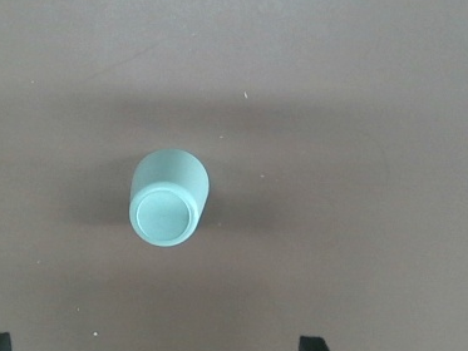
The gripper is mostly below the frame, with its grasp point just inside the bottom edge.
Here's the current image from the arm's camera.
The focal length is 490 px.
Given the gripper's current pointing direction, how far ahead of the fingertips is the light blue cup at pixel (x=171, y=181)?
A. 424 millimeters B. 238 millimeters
B. 238 millimeters
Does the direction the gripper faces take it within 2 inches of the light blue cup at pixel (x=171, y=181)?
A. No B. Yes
B. Yes
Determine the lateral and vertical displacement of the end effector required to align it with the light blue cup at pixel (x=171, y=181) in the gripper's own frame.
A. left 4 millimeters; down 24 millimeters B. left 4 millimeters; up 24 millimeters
B. left 4 millimeters; up 24 millimeters
